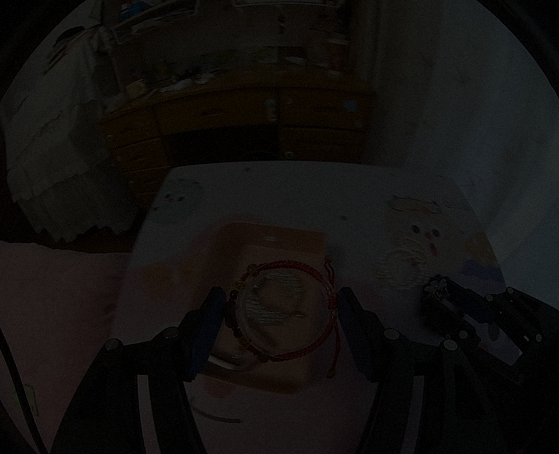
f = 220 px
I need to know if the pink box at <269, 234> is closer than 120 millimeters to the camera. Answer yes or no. no
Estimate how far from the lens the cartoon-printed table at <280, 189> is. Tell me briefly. Its depth is about 356 millimeters.
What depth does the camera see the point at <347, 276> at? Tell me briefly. Depth: 261 millimeters.
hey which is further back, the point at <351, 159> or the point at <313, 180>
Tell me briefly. Probably the point at <351, 159>.
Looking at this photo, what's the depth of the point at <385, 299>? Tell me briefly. I'd estimate 241 millimeters.
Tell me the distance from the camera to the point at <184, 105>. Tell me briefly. It's roughly 635 millimeters from the lens.
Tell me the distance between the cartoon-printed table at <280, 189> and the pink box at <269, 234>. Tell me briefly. That's roughly 122 millimeters.
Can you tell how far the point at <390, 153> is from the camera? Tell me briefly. It's about 587 millimeters away.
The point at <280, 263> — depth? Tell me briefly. I'd say 129 millimeters.
